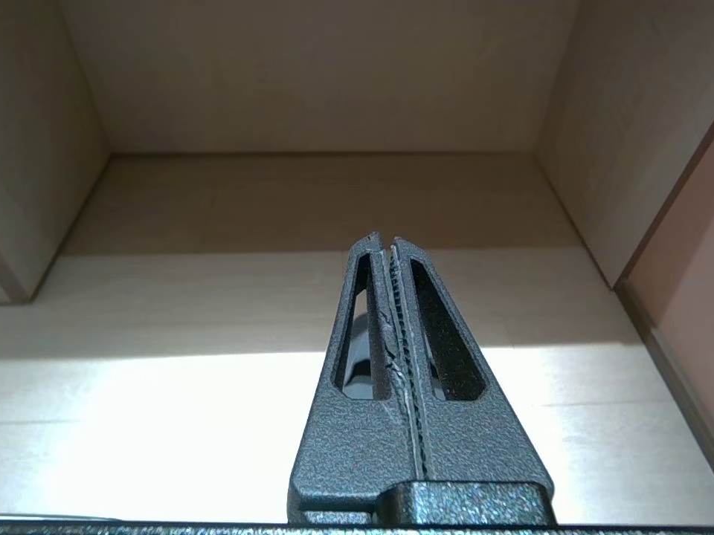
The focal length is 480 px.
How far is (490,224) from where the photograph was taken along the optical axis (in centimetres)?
112.9

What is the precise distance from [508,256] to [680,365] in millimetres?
376

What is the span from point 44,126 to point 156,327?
1.606 feet

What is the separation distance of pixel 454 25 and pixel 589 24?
11.45 inches

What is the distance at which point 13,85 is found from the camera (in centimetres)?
87.4

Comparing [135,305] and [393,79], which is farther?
[393,79]

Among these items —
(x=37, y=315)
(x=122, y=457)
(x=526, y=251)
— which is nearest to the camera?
(x=122, y=457)

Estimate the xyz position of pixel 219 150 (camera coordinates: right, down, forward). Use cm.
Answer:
(-37.2, -31.7, 129.3)

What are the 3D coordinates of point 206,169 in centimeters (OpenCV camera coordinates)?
(-39.6, -25.9, 125.5)

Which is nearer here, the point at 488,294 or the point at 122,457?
the point at 122,457

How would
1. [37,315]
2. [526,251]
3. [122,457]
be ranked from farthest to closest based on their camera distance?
[526,251]
[37,315]
[122,457]

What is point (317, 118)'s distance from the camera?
1.245 m

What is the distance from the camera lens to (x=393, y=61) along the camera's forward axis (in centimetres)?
115.7

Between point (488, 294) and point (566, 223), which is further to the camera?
point (566, 223)

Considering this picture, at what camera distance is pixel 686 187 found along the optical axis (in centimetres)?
80.0

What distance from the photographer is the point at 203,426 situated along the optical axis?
77.0 centimetres

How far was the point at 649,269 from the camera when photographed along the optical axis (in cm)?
89.4

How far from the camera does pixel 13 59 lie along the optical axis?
34.44 inches

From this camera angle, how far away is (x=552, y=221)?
3.753 ft

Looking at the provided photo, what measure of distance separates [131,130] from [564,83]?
3.591ft

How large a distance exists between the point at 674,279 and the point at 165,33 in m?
1.159

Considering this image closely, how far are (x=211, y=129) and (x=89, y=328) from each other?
0.609 metres

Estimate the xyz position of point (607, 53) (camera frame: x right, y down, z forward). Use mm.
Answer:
(514, -440, 987)
